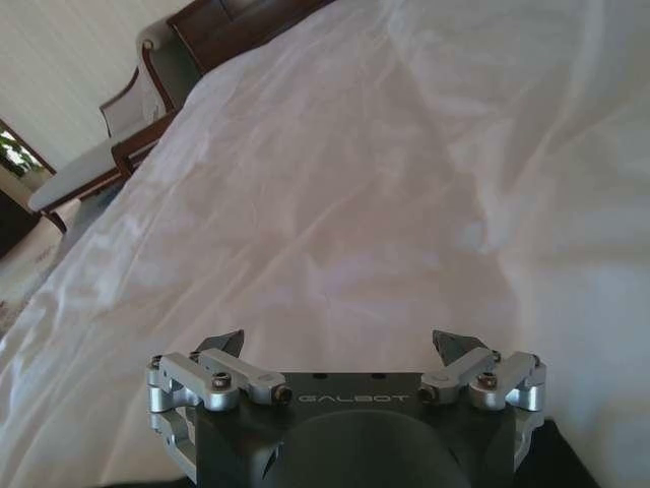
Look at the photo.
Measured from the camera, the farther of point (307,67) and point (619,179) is point (307,67).
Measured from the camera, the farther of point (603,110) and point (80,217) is point (80,217).
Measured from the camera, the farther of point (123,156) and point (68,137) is point (68,137).
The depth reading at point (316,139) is 20.4 inches.
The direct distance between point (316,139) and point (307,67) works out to 14.3 inches.
